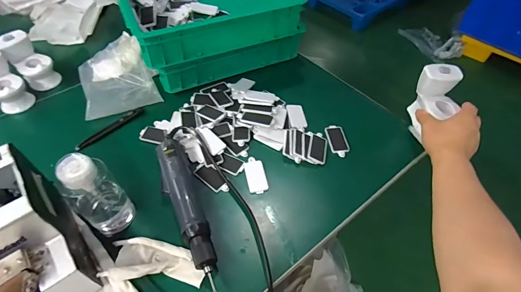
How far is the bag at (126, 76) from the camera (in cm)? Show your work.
Edge pixels: (84, 92), (157, 73)
Physical size ≈ 16.4 cm
Size in the image = √((157 − 84)² + (92 − 73)²) = 75 px
Focal length ≈ 300 px
Depth = focal length × physical size / size in the image = 300 × 16.4 / 75 = 65.6 cm
